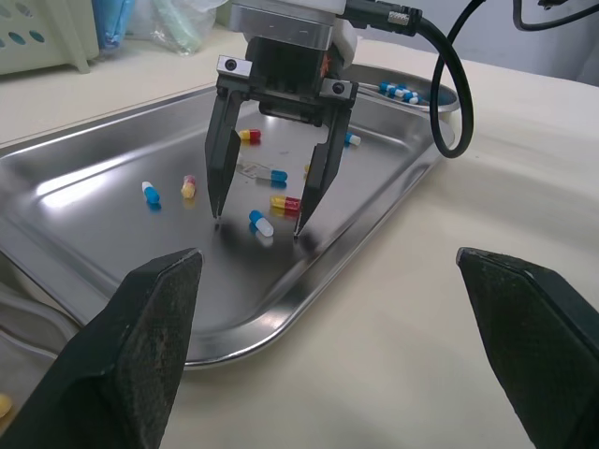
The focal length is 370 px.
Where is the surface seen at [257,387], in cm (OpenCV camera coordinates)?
(-1.6, 6.0, 13.5)

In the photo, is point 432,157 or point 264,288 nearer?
point 264,288

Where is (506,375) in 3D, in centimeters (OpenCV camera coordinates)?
(4.5, 3.3, 8.0)

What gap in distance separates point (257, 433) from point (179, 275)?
73 mm

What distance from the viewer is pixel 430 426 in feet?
0.423

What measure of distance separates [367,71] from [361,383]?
40.4 centimetres

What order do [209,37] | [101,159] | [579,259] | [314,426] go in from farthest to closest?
[209,37] → [101,159] → [579,259] → [314,426]

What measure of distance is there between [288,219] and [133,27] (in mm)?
479

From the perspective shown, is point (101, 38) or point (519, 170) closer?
point (519, 170)

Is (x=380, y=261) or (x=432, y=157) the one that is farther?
(x=432, y=157)

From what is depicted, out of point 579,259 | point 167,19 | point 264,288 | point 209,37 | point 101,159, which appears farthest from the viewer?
point 209,37

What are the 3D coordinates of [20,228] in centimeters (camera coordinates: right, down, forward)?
(-13.1, 0.2, 16.9)

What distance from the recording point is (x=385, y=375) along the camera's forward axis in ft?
0.475

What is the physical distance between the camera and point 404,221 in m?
0.231

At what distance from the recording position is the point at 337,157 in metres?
0.204

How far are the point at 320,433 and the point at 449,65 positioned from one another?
6.52 inches

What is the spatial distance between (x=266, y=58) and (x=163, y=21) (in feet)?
1.384

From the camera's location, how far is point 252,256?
195mm

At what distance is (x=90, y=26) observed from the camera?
0.413 m

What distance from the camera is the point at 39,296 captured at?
0.463 ft

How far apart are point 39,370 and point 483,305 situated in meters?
0.139

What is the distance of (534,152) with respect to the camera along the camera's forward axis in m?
0.341

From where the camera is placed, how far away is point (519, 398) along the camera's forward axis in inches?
3.00
